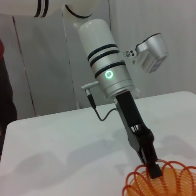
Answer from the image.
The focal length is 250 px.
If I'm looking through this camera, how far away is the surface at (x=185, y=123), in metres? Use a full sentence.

The surface at (x=185, y=123) sits 0.670 metres from the camera.

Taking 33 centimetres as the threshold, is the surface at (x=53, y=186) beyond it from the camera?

Yes.

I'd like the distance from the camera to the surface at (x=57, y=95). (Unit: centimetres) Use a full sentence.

In camera coordinates, the surface at (x=57, y=95) has a depth of 201.2 centimetres.

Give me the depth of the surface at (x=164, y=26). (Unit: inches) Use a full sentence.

Looking through the camera, the surface at (x=164, y=26) is about 40.5 inches away.

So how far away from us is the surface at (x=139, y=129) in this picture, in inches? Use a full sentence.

The range from the camera to the surface at (x=139, y=129) is 15.4 inches.

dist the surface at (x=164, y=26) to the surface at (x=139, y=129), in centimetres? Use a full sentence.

The real-world distance between the surface at (x=164, y=26) and the surface at (x=139, y=129) is approximately 74.9 centimetres.

